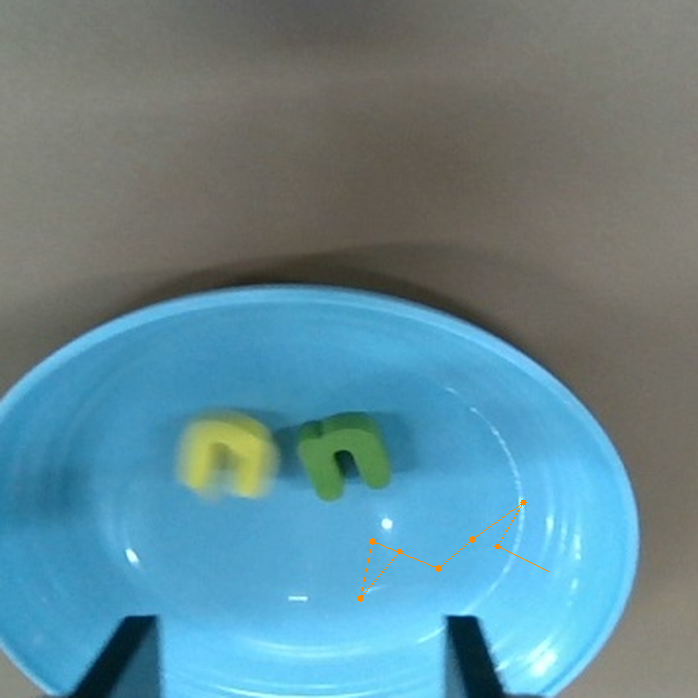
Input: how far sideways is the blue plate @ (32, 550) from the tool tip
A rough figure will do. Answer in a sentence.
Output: The lateral shift required before the jaws line up with the blue plate @ (32, 550) is 3in to the left.
